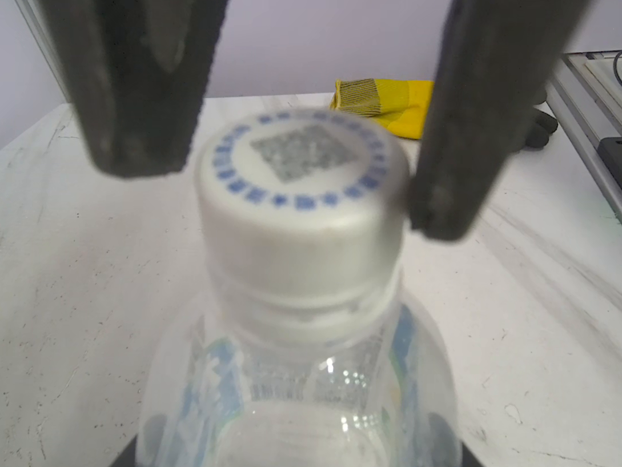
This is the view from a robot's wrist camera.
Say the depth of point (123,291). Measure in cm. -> ~31.6cm.
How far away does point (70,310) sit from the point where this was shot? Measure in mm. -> ~307mm.
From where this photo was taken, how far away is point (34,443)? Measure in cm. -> ~23.6cm.
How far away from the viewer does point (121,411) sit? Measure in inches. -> ~9.6in.
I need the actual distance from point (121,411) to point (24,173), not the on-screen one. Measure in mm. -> ~367mm.
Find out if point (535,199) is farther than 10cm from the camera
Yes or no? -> Yes.
